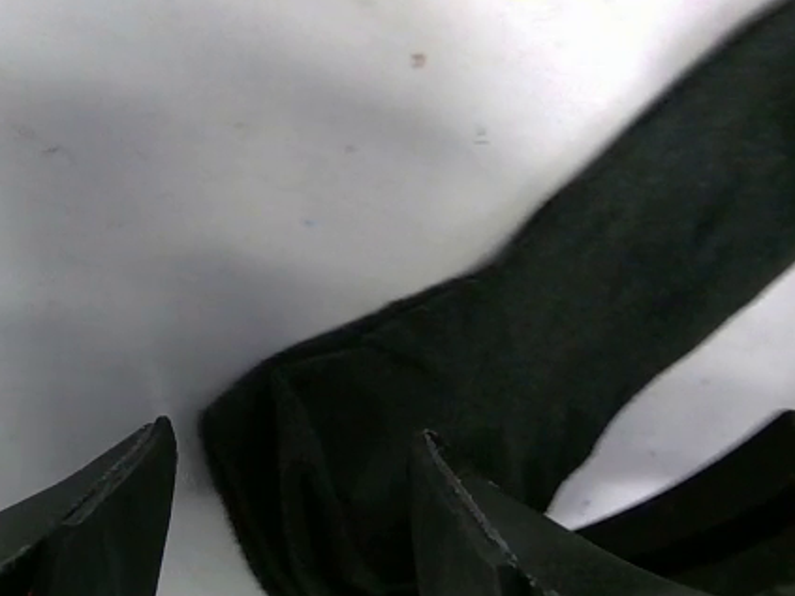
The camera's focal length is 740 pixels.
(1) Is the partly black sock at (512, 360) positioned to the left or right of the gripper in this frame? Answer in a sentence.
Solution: To center on the partly black sock at (512, 360), the arm must translate right.
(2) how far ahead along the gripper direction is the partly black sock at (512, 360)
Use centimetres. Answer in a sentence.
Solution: The remaining forward travel before the fingers are even with the partly black sock at (512, 360) is 4.5 cm.
